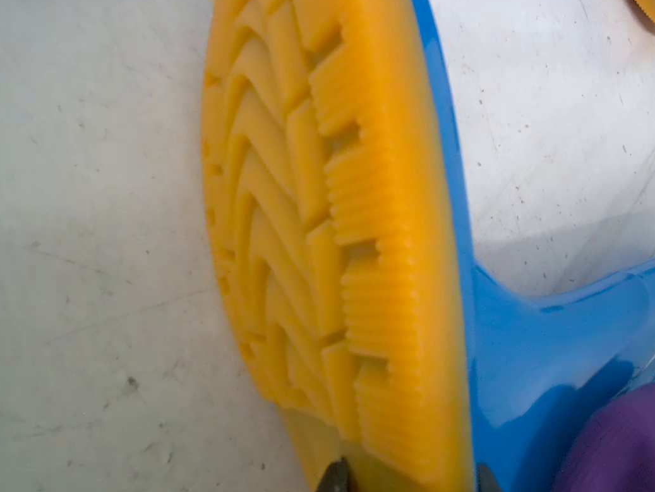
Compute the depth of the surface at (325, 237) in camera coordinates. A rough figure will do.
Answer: about 0.07 m
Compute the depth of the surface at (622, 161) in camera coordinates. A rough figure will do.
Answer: about 0.23 m
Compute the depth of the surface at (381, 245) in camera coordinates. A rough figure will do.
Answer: about 0.06 m
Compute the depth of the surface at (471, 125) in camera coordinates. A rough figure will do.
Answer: about 0.18 m
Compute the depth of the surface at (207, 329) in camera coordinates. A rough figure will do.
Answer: about 0.12 m
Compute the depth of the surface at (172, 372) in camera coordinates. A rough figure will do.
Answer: about 0.12 m
